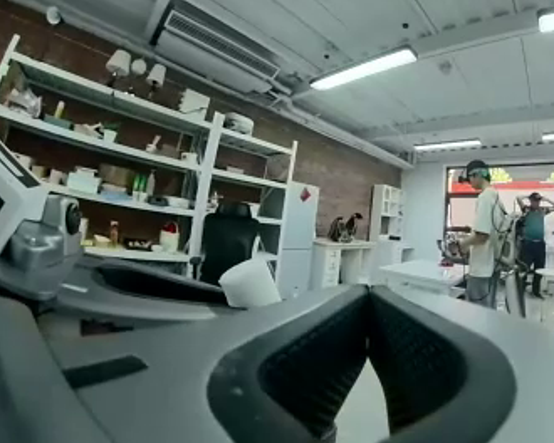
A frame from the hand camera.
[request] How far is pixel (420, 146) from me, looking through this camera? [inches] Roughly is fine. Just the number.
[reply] 153
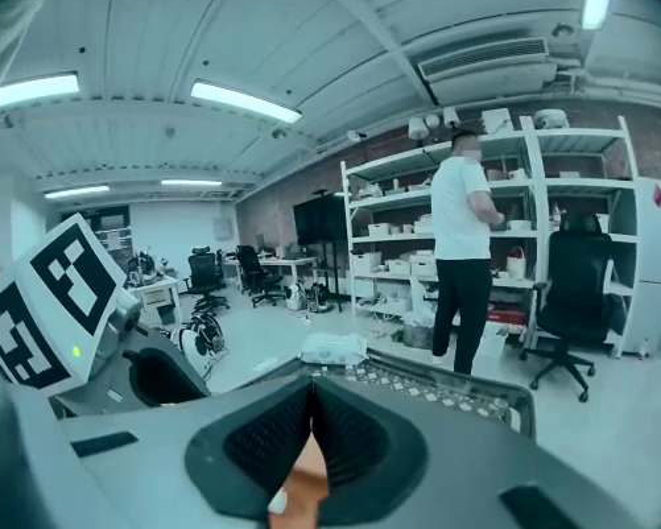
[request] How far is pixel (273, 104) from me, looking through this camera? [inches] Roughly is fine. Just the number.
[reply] 72
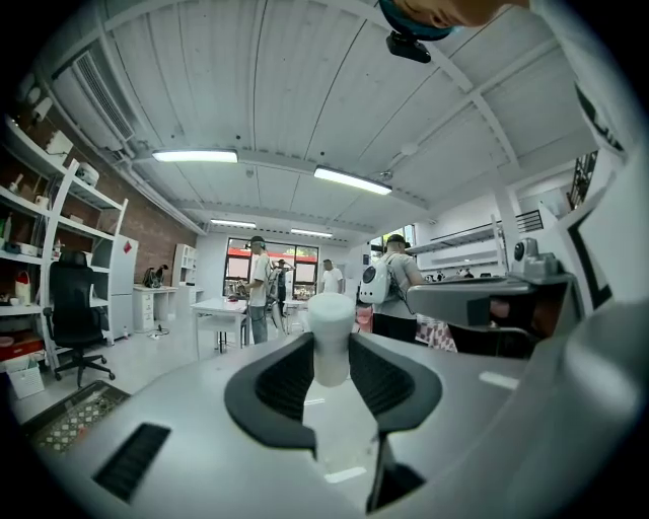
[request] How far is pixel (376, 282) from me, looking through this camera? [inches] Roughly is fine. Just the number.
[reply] 51
